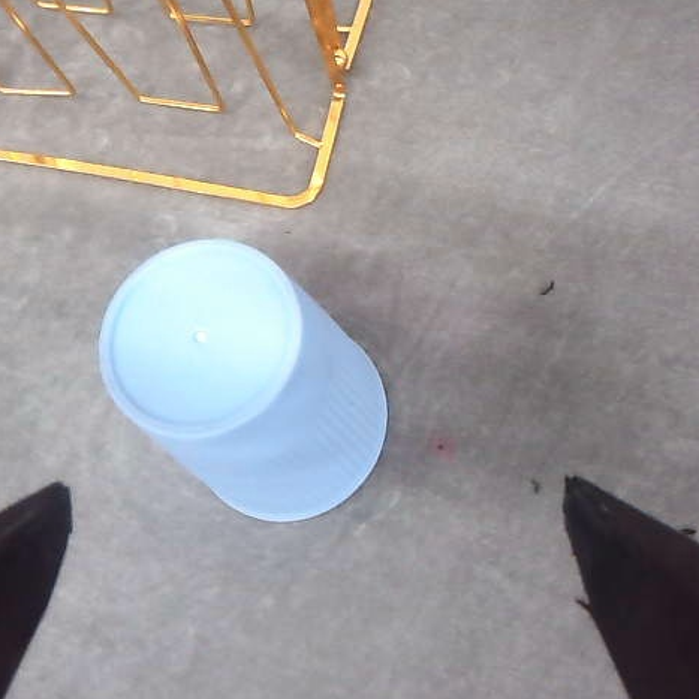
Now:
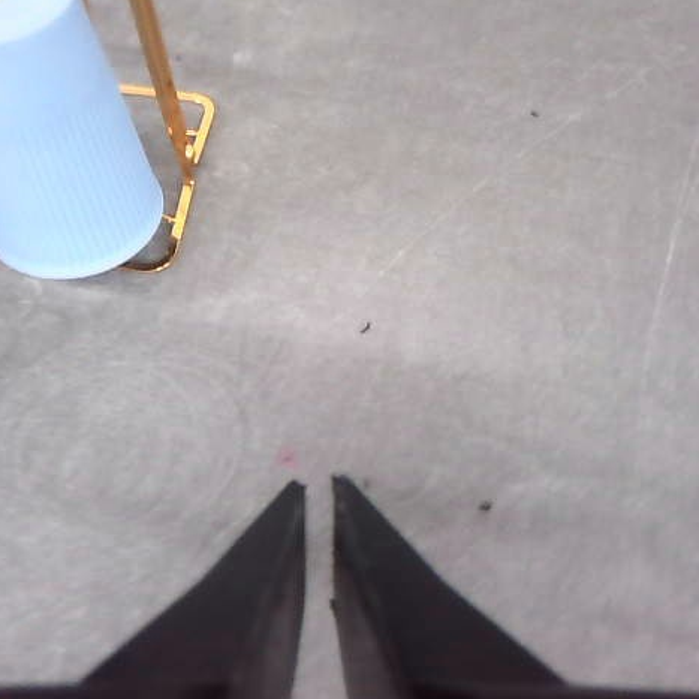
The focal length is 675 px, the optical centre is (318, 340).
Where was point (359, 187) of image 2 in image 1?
[552, 98]
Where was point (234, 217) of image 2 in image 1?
[390, 139]
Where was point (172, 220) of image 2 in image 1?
[318, 144]
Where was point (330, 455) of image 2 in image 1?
[492, 447]
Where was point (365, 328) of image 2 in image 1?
[548, 289]
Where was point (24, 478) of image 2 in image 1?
hidden
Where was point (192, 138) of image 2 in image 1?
[344, 35]
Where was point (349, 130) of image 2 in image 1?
[543, 18]
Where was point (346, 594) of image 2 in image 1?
on the gripper
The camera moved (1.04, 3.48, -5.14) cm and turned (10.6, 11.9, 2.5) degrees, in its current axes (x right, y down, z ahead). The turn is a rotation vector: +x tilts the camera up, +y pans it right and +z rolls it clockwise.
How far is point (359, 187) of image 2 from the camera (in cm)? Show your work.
In image 1: (552, 98)
Lens distortion: small
With the camera's turn undone = (552, 98) rotated by (-10.6, -11.9, -2.5) degrees = (389, 233)
Disparity in y = 233 − 187 = 46 px
Pixels from centre = 233 − 340 = -107 px
Depth = (focal length × move down − pixels from centre × move ahead) ÷ disparity = (675 × 3.48 − (-107) × (-5.14)) ÷ 46 = (2349 − 549.98) ÷ 46 = 1799.02 ÷ 46 = 39.1 cm
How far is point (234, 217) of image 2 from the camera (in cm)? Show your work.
In image 1: (390, 139)
Lens distortion: small
With the camera's turn undone = (390, 139) rotated by (-10.6, -11.9, -2.5) degrees = (243, 270)
Disparity in y = 270 − 217 = 53 px
Pixels from centre = 270 − 340 = -70 px
Depth = (focal length × move down − pixels from centre × move ahead) ÷ disparity = (675 × 3.48 − (-70) × (-5.14)) ÷ 53 = (2349 − 359.8) ÷ 53 = 1989.2 ÷ 53 = 37.5 cm
